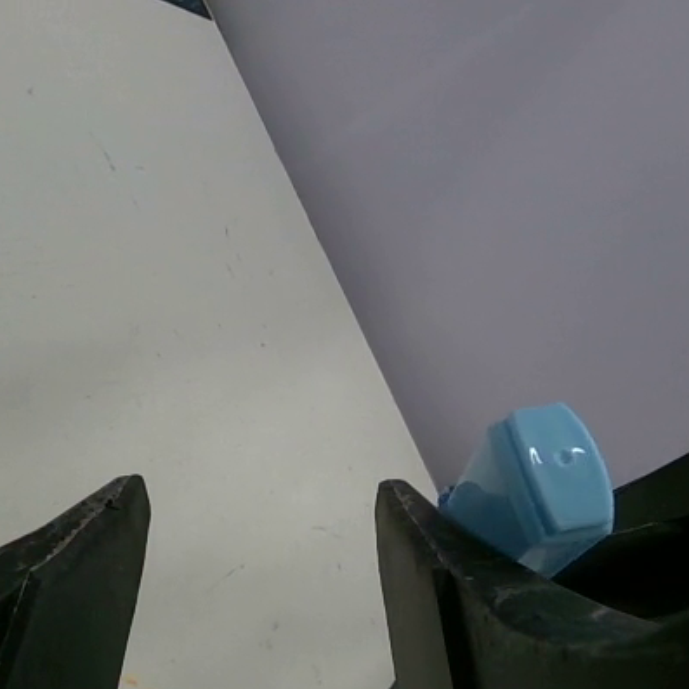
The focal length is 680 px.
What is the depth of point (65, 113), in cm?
49.3
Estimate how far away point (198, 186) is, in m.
0.60
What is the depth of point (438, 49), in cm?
69.4
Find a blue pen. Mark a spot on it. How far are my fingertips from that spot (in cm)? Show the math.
Where the fingertips would meet: pixel (259, 492), depth ≈ 14.9 cm
Blue pen: pixel (533, 492), depth ≈ 10.7 cm
Ahead = object depth - fingertip depth = 10.7 - 14.9 = -4.2 cm
Right of the fingertips ≈ 4.5 cm
Down from the fingertips ≈ -0.5 cm
Straight-line distance = sqrt(ahead^2 + right^2 + down^2) = sqrt((-4.2)^2 + 4.5^2 + (-0.5)^2) = 6.2 cm
